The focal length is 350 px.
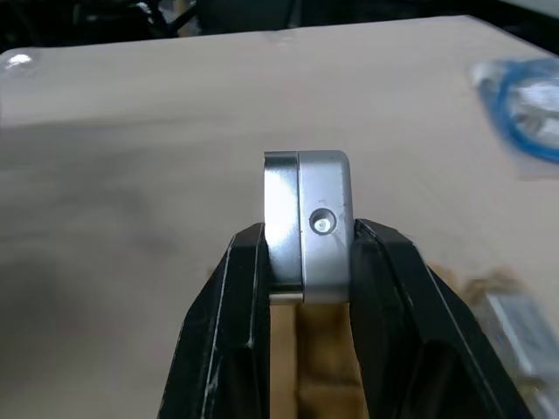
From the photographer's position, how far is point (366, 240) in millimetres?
79

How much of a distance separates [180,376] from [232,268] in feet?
0.074

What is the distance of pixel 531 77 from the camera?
34.6 cm

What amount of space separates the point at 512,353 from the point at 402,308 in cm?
13.6

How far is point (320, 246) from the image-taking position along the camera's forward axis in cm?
8.6

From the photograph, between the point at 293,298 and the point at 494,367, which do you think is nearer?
the point at 494,367

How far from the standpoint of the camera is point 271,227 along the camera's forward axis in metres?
0.089

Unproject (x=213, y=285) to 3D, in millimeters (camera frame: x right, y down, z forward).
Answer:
(-12, 15, 69)

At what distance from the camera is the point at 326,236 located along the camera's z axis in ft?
0.284

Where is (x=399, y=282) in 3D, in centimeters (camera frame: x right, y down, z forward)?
(2.3, 1.4, 6.4)

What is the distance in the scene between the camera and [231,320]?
0.202 feet

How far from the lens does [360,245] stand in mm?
77

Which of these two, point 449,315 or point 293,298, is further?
point 293,298

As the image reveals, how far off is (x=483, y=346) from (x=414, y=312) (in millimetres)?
13

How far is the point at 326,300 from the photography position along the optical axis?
0.280ft

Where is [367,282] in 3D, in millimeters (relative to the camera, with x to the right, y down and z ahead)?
(19, 15, 70)

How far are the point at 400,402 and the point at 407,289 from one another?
0.022 meters

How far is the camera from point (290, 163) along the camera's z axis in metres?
0.095

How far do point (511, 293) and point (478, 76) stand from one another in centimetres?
37.8
